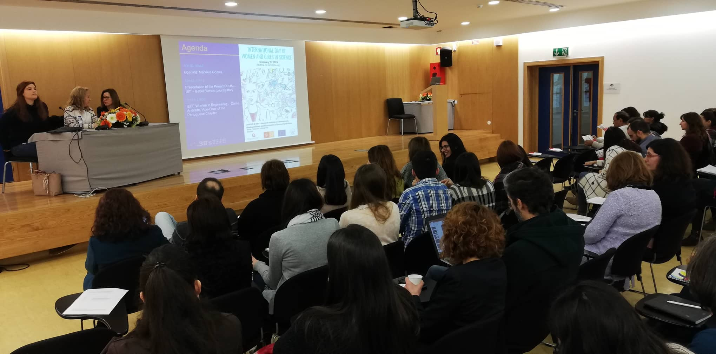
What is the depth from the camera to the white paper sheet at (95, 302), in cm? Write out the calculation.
Opposite edges: (62, 314), (127, 290)
Actual size across the view ≈ 34.7 cm
Size in the image = √((127 − 62)² + (314 − 290)²) = 69 px
Focal length ≈ 510 px
Distance = focal length × actual size ÷ size in the image = 510 × 34.7 ÷ 69 = 256.5 cm
